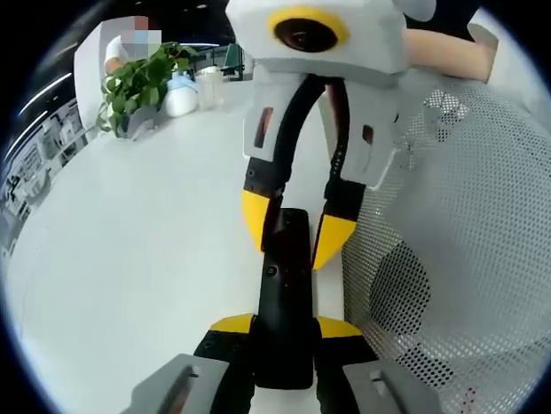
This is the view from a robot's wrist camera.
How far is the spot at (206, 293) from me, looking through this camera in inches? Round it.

5

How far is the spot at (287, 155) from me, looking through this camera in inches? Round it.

4

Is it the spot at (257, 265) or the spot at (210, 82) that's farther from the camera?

spot at (210, 82)

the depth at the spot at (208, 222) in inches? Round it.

7

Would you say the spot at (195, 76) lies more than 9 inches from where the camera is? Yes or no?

Yes

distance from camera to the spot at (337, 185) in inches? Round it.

4

